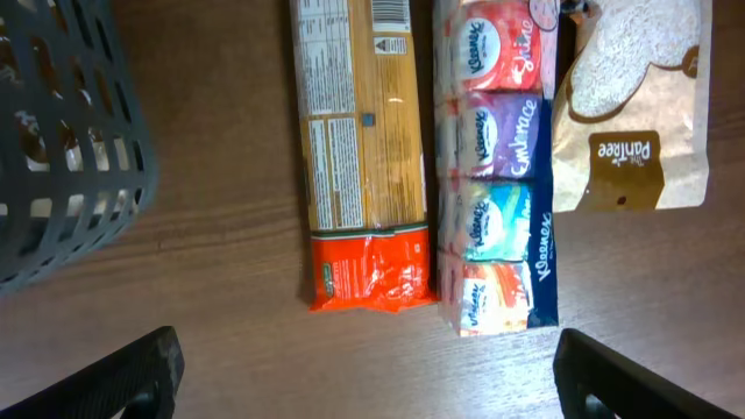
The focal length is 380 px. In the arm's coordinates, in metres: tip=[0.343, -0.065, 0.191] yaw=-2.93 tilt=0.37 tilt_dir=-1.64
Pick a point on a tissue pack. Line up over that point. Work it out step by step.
Tissue pack: pixel (499, 164)
Where the gripper would land: (344, 240)
Offset right in the image ≈ 0.098 m
Offset up in the image ≈ 0.053 m
Image right, in the arm's axes = (cos(yaw), sin(yaw)) = (cos(-2.93), sin(-2.93)) = (-0.978, -0.210)
Image up, in the arm's axes = (-sin(yaw), cos(yaw)) = (0.210, -0.978)
Move = offset right · image right + offset up · image up = 0.098 · (-0.978, -0.210) + 0.053 · (0.210, -0.978) = (-0.085, -0.072) m
Target = tip + move = (0.343, -0.065) + (-0.085, -0.072) = (0.258, -0.137) m
Distance to move = √((-0.085)² + (-0.072)²) = 0.111 m
Lined up already (within 0.02 m)? 0.111 ≥ 0.02, so no
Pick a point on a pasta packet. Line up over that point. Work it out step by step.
Pasta packet: pixel (359, 153)
Where the gripper would land: (344, 240)
Offset right in the image ≈ 0.010 m
Offset up in the image ≈ 0.060 m
Image right, in the arm's axes = (cos(yaw), sin(yaw)) = (cos(-2.93), sin(-2.93)) = (-0.978, -0.210)
Image up, in the arm's axes = (-sin(yaw), cos(yaw)) = (0.210, -0.978)
Move = offset right · image right + offset up · image up = 0.010 · (-0.978, -0.210) + 0.060 · (0.210, -0.978) = (0.003, -0.061) m
Target = tip + move = (0.343, -0.065) + (0.003, -0.061) = (0.346, -0.126) m
Distance to move = √(0.003² + (-0.061)²) = 0.061 m
Lined up already (within 0.02 m)? 0.061 ≥ 0.02, so no
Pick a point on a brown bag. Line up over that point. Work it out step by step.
Brown bag: pixel (634, 116)
Where the gripper would land: (344, 240)
Offset right in the image ≈ 0.230 m
Offset up in the image ≈ 0.093 m
Image right, in the arm's axes = (cos(yaw), sin(yaw)) = (cos(-2.93), sin(-2.93)) = (-0.978, -0.210)
Image up, in the arm's axes = (-sin(yaw), cos(yaw)) = (0.210, -0.978)
Move = offset right · image right + offset up · image up = 0.230 · (-0.978, -0.210) + 0.093 · (0.210, -0.978) = (-0.205, -0.139) m
Target = tip + move = (0.343, -0.065) + (-0.205, -0.139) = (0.138, -0.204) m
Distance to move = √((-0.205)² + (-0.139)²) = 0.248 m
Lined up already (within 0.02 m)? 0.248 ≥ 0.02, so no
